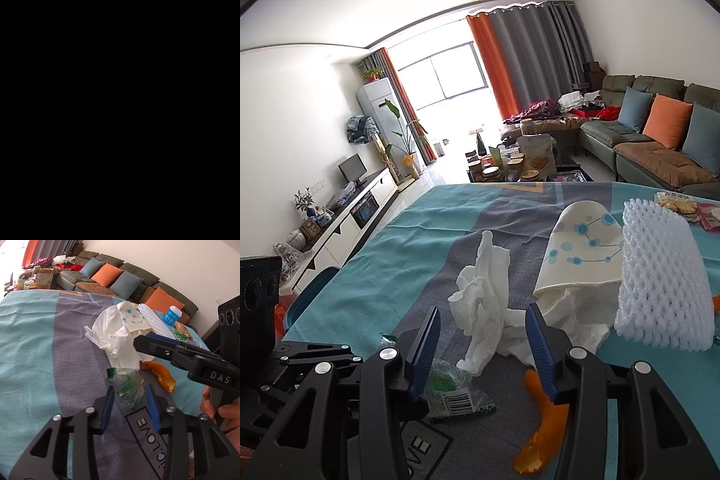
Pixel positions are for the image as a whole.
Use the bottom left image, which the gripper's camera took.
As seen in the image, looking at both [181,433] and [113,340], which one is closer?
[181,433]

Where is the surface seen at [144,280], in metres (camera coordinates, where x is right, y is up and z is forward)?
(0.325, 1.173, 1.333)

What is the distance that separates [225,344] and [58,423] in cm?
20.3

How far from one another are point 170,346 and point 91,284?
1.670m

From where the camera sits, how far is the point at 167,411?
72 mm

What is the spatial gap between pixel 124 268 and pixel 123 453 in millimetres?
2117

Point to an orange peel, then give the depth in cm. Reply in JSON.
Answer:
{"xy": [162, 376], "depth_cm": 18.1}

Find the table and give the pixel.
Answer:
[19,350]

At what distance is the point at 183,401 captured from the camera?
18.1 cm

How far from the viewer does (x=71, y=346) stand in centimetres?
15.4

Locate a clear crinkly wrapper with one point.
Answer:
(129, 384)

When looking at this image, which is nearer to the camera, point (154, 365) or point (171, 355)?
point (171, 355)

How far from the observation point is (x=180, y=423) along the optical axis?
5.8 cm

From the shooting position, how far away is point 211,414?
0.104 metres

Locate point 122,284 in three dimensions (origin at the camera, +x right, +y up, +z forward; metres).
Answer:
(0.005, 1.040, 1.327)

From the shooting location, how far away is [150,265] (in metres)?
1.344

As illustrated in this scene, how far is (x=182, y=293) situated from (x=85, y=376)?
1.809 m

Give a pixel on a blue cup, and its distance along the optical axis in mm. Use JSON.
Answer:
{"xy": [173, 315], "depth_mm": 390}

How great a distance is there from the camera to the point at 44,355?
0.126m

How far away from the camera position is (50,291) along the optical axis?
0.224m

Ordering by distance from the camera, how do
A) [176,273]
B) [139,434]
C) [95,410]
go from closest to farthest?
[95,410]
[139,434]
[176,273]
